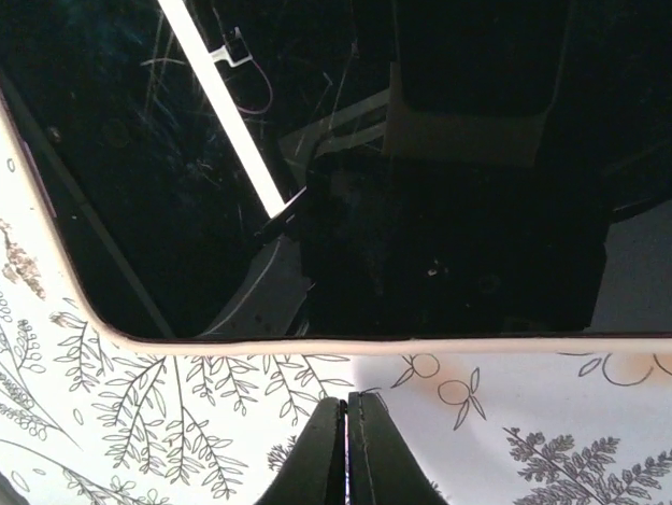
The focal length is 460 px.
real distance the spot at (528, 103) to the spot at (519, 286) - 3 cm
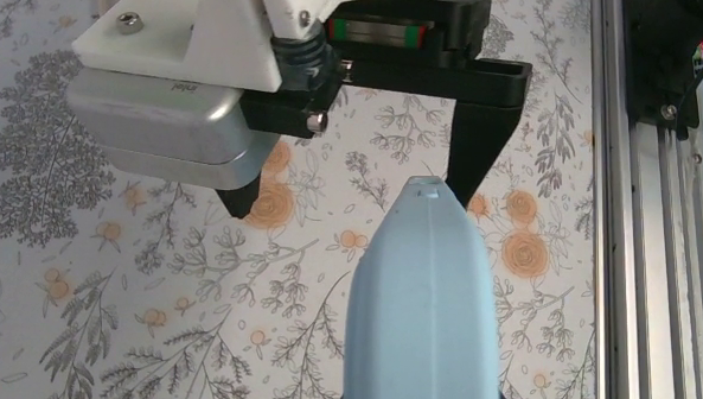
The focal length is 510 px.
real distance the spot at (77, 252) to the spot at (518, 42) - 40 cm
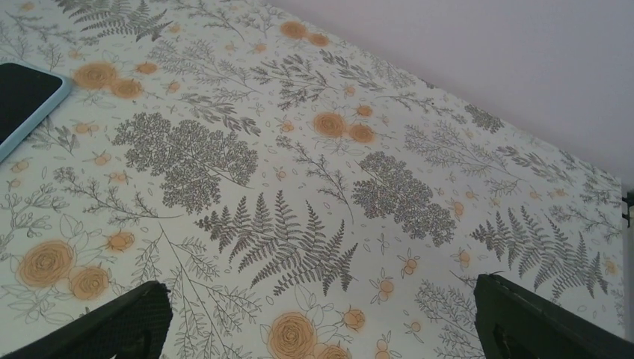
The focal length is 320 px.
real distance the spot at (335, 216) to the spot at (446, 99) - 25 cm
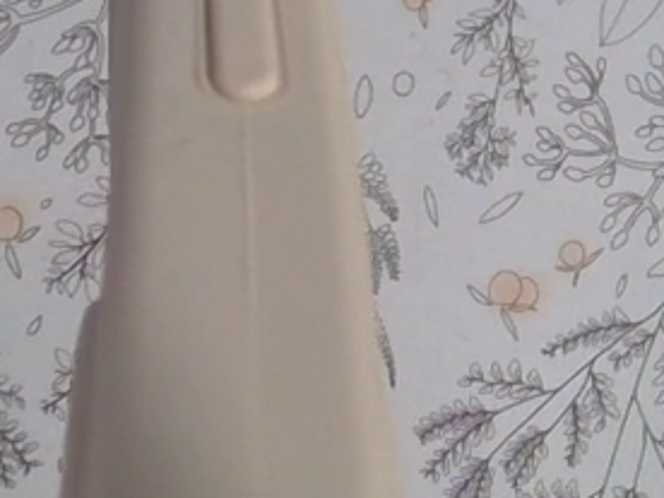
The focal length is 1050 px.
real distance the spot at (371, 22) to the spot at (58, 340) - 12 cm
